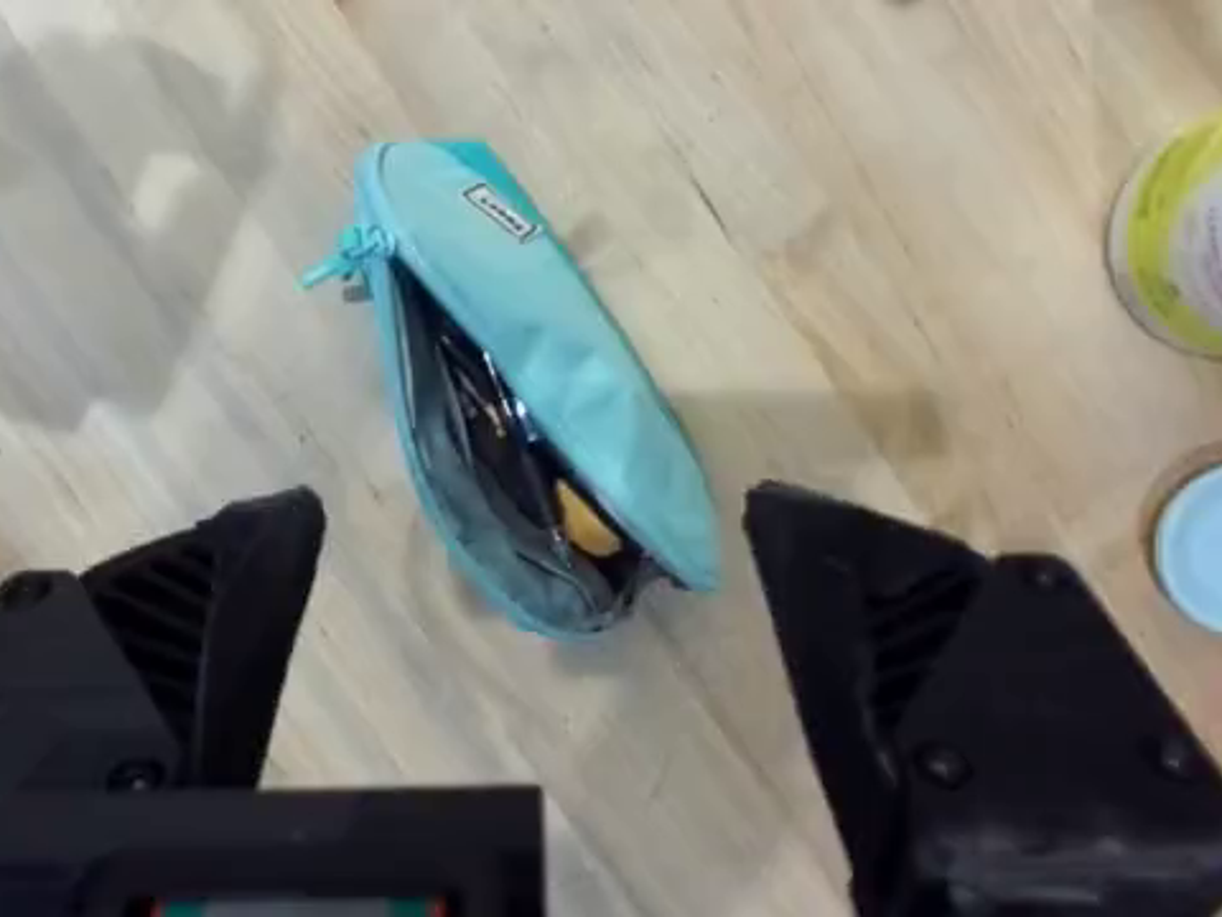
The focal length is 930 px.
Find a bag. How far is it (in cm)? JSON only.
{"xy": [579, 419], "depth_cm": 36.8}
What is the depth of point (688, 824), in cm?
46.1
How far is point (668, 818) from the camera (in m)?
0.462
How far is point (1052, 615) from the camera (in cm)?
13.2
